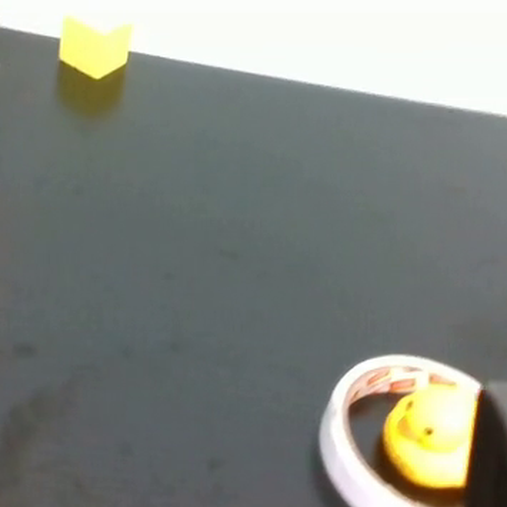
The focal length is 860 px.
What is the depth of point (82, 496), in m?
0.363
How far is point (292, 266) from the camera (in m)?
0.494
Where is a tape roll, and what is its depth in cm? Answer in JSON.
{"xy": [376, 502], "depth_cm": 36.5}
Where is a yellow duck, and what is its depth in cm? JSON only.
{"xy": [430, 423], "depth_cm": 38.0}
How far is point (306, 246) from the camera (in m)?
0.510
